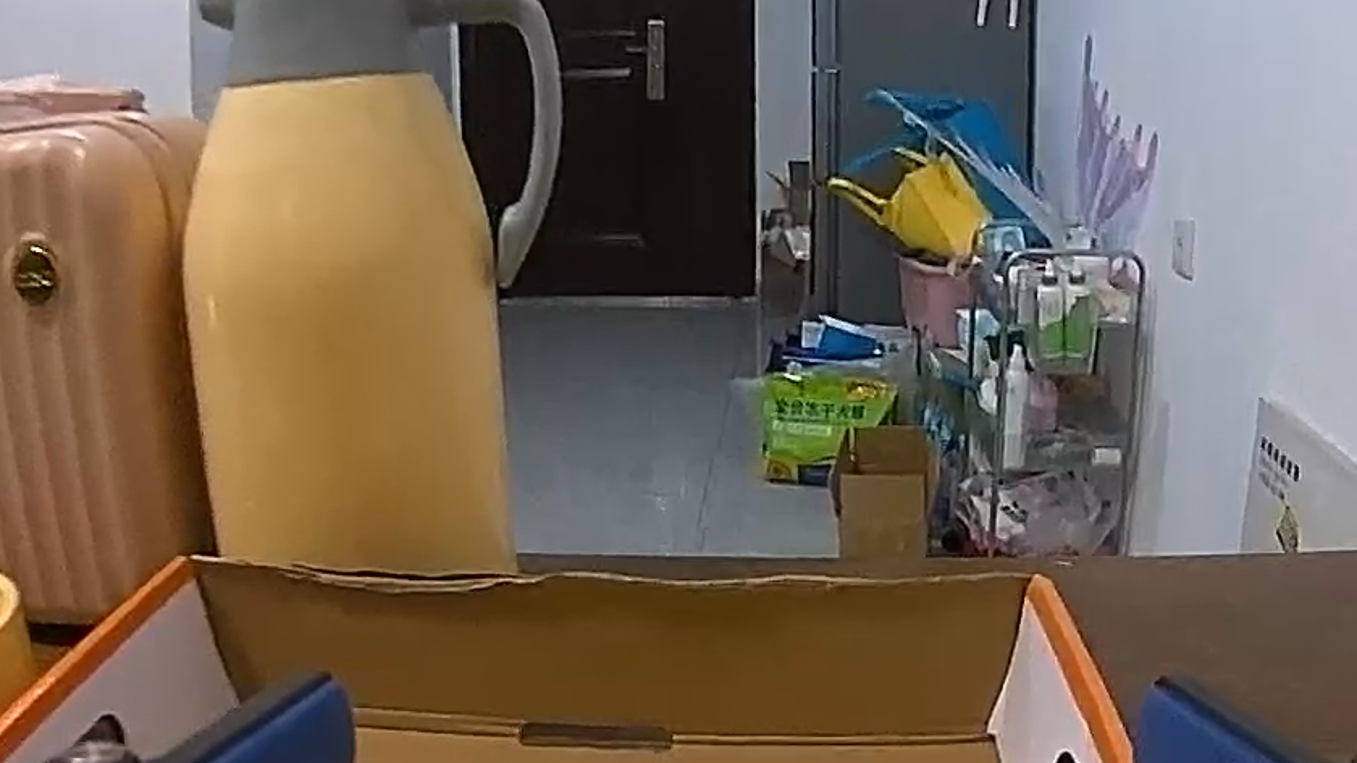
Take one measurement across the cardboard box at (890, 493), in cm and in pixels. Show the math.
True size: about 18.4 cm
Edge pixels: (831, 493), (931, 493)
Size in the image = 931 - 831 = 100 px
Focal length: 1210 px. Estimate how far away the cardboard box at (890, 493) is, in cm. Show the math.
Depth = focal length * true size / size in the image = 1210 * 18.4 / 100 = 222.6 cm
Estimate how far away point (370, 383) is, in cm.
47.4
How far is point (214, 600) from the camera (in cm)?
43.7
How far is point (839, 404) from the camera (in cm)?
277.0
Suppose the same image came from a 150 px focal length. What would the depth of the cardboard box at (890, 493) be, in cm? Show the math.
Depth = focal length * true size / size in the image = 150 * 18.4 / 100 = 27.6 cm
